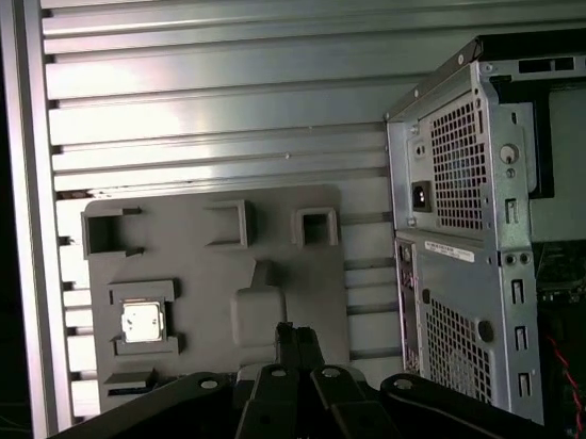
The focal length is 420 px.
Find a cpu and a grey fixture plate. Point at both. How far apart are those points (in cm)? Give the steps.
Cpu: at (143, 322), depth ~ 34.9 cm
Grey fixture plate: at (196, 267), depth ~ 36.2 cm
Difference across the image ~ 6.0 cm
Depth difference = 36.2 - 34.9 = 1.3 cm
Total distance = sqrt(difference across the image**2 + depth difference**2) = sqrt(6.0**2 + 1.3**2) = 6.1 cm
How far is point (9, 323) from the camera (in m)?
1.200
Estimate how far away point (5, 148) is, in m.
1.188
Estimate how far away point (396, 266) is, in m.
0.355
